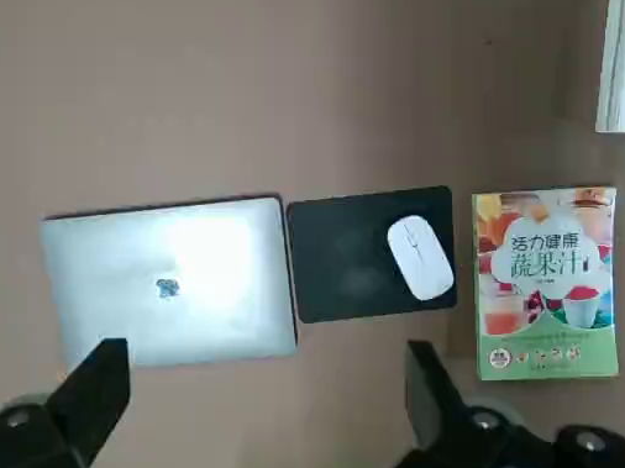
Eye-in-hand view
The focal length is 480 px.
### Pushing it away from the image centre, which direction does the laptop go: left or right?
left

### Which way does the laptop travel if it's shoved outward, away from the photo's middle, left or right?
left

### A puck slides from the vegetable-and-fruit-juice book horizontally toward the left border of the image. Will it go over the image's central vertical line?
yes

